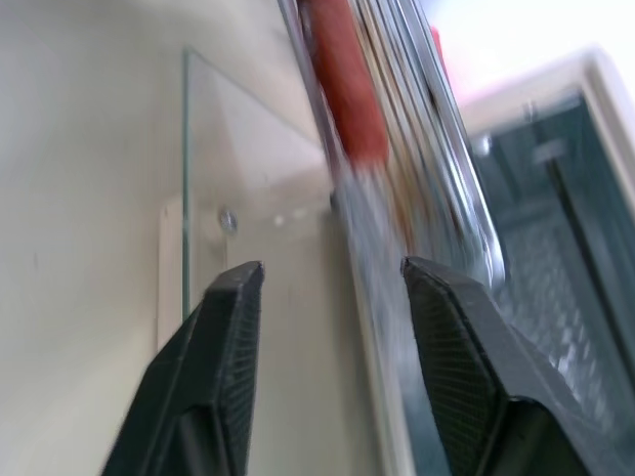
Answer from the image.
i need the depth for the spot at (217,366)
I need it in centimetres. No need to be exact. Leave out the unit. 6
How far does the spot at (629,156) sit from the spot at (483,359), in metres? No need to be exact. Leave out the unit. 0.19
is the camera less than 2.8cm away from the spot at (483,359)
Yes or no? no
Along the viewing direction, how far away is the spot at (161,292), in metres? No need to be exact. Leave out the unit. 0.17
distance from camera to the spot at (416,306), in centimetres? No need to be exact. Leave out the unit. 9
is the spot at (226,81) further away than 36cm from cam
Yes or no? no
